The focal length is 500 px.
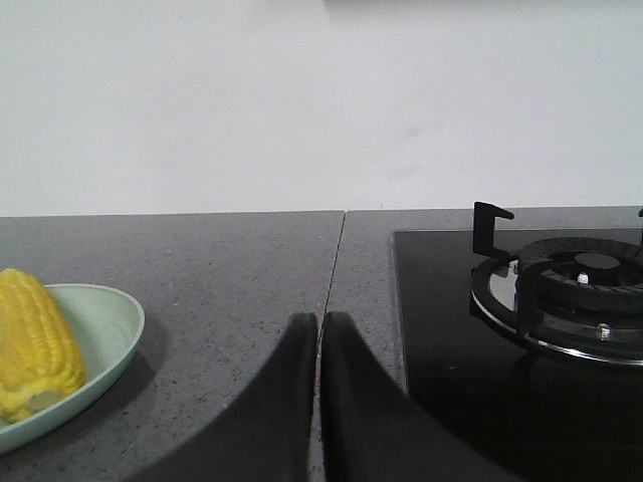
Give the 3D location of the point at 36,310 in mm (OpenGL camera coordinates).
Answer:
(-190, -57, -331)

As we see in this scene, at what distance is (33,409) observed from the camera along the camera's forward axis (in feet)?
0.90

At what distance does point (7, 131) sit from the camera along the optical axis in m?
0.67

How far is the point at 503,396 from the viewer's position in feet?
0.94

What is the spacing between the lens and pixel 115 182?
699 mm

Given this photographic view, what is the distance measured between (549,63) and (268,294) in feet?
1.41

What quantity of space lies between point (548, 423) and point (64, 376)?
0.884ft

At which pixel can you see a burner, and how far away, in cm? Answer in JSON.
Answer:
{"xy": [573, 292], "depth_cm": 34.3}

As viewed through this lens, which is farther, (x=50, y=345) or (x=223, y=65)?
(x=223, y=65)

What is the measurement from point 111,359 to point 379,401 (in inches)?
12.56

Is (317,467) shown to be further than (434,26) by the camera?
No

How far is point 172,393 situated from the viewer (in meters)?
0.32

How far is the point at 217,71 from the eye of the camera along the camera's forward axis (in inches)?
24.91

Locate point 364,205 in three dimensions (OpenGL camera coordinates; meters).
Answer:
(0.054, 0.026, -0.671)

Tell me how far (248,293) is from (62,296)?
0.499 ft

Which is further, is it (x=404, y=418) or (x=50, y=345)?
(x=50, y=345)

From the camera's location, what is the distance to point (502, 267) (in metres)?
0.44

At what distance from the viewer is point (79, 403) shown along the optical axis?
0.28 meters
